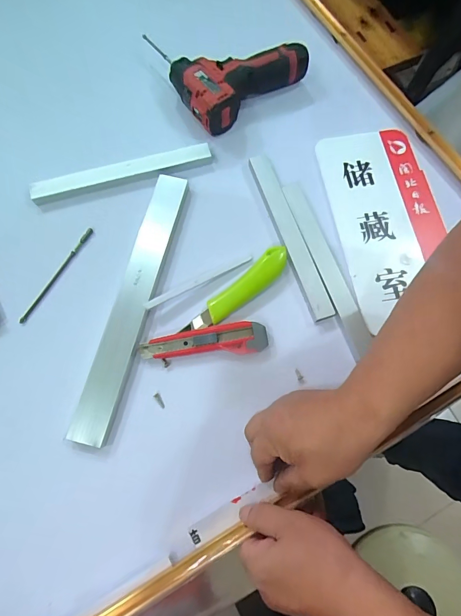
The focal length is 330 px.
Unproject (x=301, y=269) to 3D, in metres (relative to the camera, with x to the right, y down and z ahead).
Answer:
(0.091, -0.049, 0.428)

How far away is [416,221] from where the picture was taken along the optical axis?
45.2cm

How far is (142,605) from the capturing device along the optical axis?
32.4 cm

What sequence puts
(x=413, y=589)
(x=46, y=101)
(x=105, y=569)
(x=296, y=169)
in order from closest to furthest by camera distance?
(x=105, y=569) < (x=296, y=169) < (x=46, y=101) < (x=413, y=589)

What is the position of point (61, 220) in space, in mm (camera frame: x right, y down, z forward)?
(-242, -126, 477)

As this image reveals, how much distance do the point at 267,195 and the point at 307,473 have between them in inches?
13.52

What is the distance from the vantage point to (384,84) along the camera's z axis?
1.666ft

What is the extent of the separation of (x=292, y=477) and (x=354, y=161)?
0.425 m

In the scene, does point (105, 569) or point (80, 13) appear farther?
point (80, 13)

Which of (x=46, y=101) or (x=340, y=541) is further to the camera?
(x=46, y=101)

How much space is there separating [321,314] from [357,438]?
166 mm

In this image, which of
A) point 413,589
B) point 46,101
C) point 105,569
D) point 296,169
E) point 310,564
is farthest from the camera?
point 413,589

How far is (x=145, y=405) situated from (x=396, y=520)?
1.055 meters

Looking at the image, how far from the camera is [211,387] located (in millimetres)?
399

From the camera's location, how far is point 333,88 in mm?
523

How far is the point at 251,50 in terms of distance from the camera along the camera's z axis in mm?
931

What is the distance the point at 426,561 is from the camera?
101.7cm

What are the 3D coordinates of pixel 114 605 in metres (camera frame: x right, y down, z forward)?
(-0.113, 0.291, 0.327)

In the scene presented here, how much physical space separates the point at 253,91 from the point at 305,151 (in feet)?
0.416

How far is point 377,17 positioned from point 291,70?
3.127ft

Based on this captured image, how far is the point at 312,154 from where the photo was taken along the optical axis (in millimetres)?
488

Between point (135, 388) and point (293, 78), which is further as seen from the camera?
point (293, 78)

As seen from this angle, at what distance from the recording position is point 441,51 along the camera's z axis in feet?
3.517
